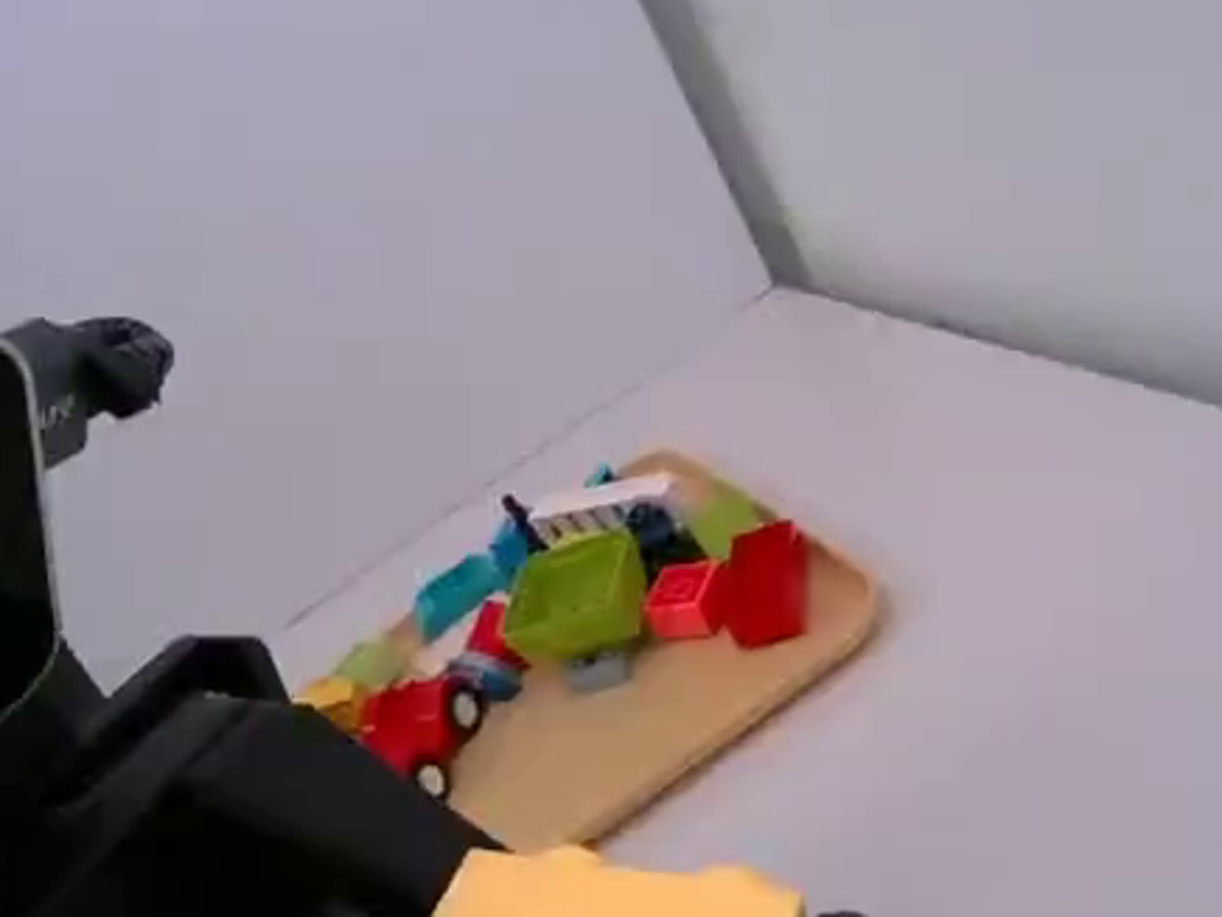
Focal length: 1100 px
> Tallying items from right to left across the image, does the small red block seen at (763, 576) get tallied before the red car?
Yes.
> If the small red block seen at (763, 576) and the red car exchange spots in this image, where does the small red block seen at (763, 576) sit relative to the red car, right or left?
Left.
